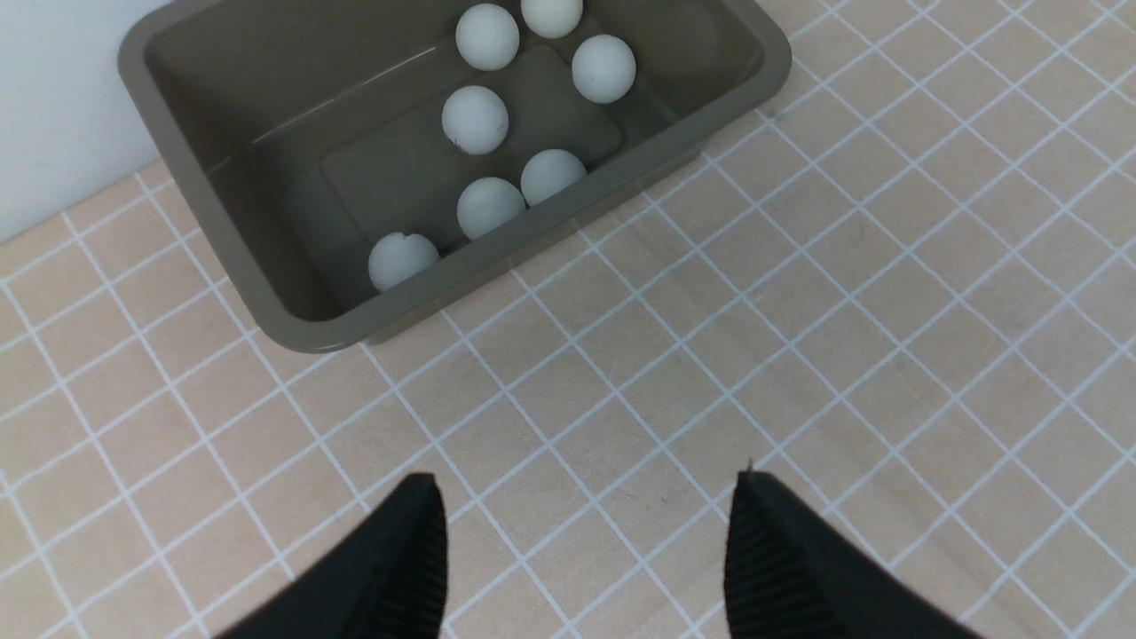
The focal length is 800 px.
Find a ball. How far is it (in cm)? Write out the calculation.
Position in the image: (475, 114)
Endpoints: (450, 96), (501, 143)
Apparent size = sqrt((501 - 450)^2 + (143 - 96)^2) = 69 px
Physical size: about 4.0 cm
Depth = focal length * physical size / apparent size = 800 * 4.0 / 69 = 46.4 cm
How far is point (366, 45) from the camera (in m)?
0.50
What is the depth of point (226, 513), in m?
0.42
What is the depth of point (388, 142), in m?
0.51
